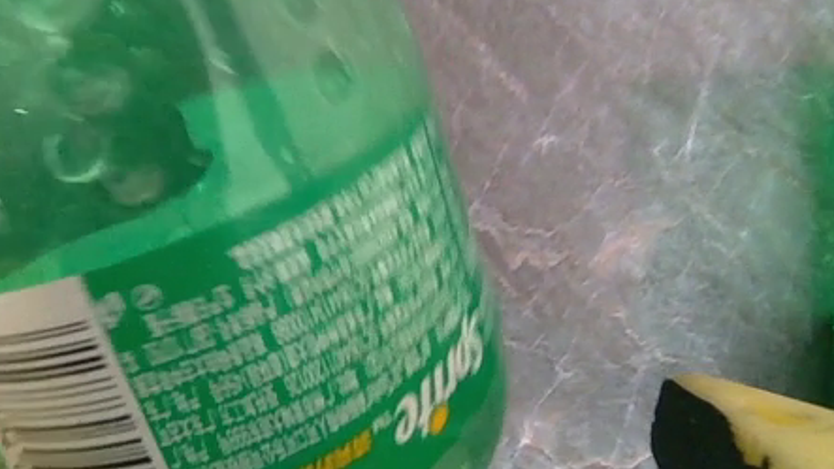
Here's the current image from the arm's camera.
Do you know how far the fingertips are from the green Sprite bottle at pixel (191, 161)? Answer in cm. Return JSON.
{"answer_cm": 4.6}
